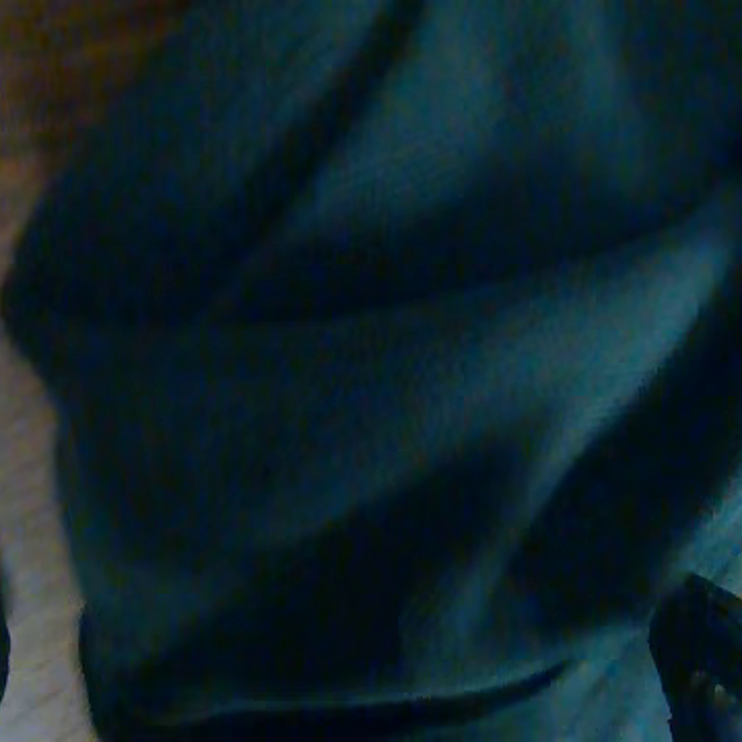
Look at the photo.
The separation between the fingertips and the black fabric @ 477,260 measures 2.1 inches.
